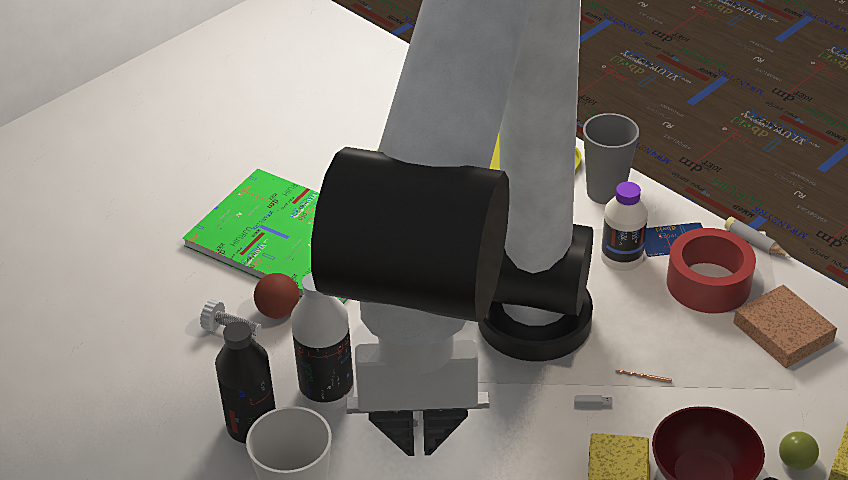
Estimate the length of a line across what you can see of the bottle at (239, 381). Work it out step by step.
True size ~ 5.7 cm
Edges: (219, 385), (270, 377)
Apparent size = sqrt((270 - 219)**2 + (385 - 377)**2) = 52 px
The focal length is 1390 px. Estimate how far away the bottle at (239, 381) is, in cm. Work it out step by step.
Distance = focal length * true size / apparent size = 1390 * 5.7 / 52 = 152.4 cm
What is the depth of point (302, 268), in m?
1.772
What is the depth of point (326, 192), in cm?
94.1
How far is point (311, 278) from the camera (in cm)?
152.1
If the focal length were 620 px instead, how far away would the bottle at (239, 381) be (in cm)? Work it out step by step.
Distance = focal length * true size / apparent size = 620 * 5.7 / 52 = 68.0 cm
